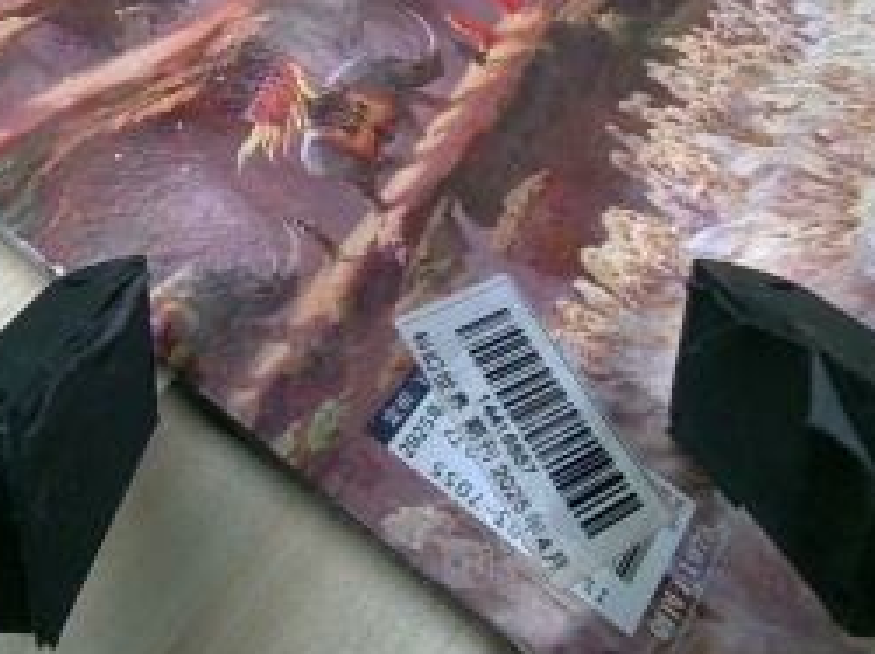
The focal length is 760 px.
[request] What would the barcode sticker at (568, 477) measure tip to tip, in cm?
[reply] 4.0 cm.
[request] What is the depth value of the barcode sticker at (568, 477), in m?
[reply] 0.099 m.
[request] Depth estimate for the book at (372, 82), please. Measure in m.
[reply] 0.129 m.
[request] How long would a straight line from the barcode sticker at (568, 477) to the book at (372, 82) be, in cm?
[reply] 7.1 cm.
